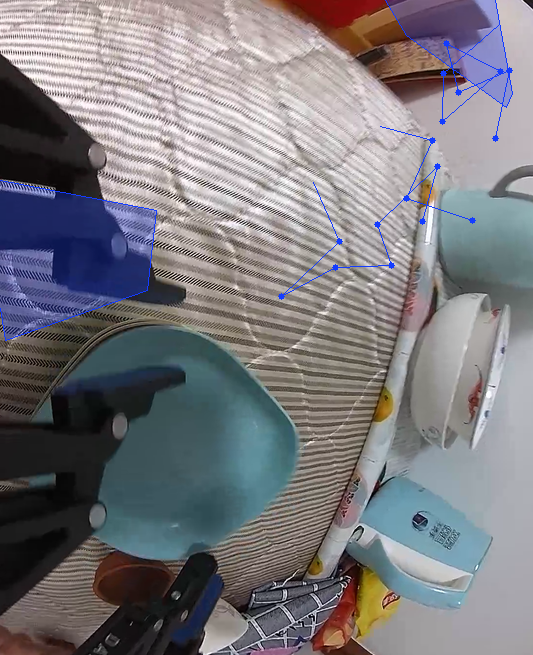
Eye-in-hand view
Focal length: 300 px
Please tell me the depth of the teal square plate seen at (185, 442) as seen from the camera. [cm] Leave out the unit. 15.8
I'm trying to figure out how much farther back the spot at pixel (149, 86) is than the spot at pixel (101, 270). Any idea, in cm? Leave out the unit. 7.1
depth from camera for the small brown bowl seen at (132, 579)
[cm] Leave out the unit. 15.6
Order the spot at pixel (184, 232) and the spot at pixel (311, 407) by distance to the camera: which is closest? spot at pixel (184, 232)
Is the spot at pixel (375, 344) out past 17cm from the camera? Yep.
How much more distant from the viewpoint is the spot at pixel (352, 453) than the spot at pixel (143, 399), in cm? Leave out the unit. 22.3
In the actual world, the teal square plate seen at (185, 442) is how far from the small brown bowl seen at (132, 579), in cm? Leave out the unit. 14.5
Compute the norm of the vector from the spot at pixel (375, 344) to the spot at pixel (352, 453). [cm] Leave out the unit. 12.7
